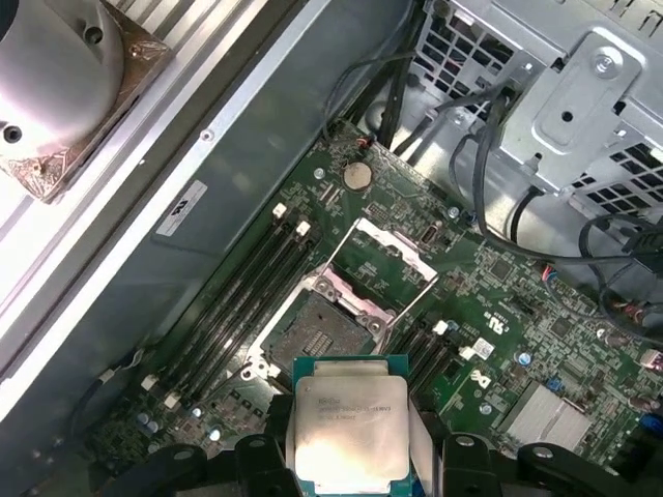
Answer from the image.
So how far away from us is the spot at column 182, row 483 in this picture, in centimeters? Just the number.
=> 10
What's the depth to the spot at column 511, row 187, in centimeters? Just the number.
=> 31
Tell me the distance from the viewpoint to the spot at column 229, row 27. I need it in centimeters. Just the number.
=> 33
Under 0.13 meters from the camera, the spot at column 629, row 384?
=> No.
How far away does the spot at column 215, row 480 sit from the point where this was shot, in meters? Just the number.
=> 0.10
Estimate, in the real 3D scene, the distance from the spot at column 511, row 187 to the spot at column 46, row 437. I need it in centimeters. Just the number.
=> 34
